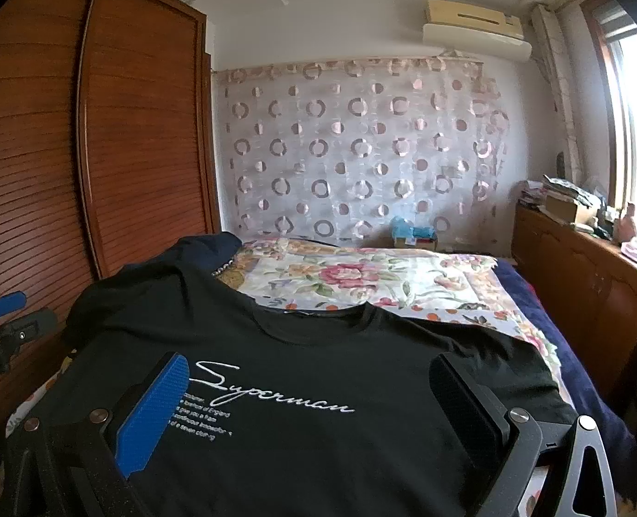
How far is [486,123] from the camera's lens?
1.737m

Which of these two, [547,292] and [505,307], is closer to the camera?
[505,307]

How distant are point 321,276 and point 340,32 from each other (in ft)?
6.003

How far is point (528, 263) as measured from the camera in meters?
1.679

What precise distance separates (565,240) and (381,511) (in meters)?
1.773

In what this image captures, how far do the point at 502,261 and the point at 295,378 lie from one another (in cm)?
144.9

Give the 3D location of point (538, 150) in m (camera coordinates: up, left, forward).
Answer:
(0.857, -1.696, 1.680)

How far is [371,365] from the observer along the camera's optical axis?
35.8 centimetres

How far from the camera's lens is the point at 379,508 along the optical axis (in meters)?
0.167

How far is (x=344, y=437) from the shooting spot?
0.809ft

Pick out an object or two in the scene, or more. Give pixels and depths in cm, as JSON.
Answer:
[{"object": "black T-shirt", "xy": [311, 420], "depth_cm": 27.3}, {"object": "bed", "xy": [518, 328], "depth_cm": 79.9}, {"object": "small box", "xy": [412, 235], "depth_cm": 201.9}, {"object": "floral cover", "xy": [357, 277], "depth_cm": 127.4}]

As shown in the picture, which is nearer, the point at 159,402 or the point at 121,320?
the point at 159,402

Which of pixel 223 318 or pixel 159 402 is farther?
pixel 223 318

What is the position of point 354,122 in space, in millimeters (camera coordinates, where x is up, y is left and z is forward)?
(987, -262, 1972)

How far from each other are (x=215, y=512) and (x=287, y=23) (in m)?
2.592

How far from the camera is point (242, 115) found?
6.855 feet

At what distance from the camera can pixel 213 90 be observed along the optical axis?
6.690 ft

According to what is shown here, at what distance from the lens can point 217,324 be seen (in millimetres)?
433
